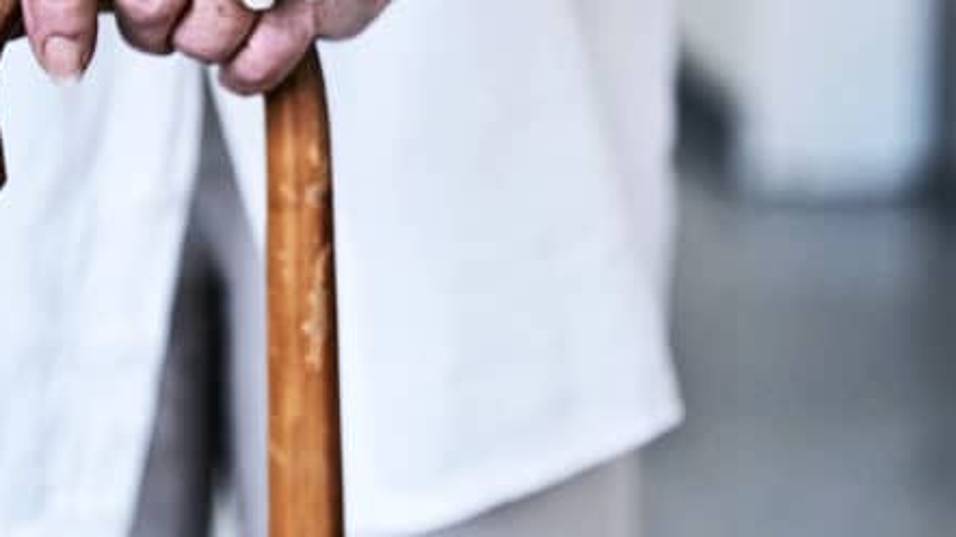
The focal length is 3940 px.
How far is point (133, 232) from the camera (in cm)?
159.9
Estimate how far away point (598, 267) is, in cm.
167.1
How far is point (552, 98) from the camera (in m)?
1.66
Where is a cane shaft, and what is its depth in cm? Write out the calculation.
Position in the image: (301, 315)
Edge pixels: (306, 535), (310, 50)
Span in pixels = √((310 - 306)² + (535 - 50)²) = 485 px
Real span ≈ 17.0 cm
Distance from the camera = focal length × real span / span in pixels = 3940 × 17.0 / 485 = 138.1 cm
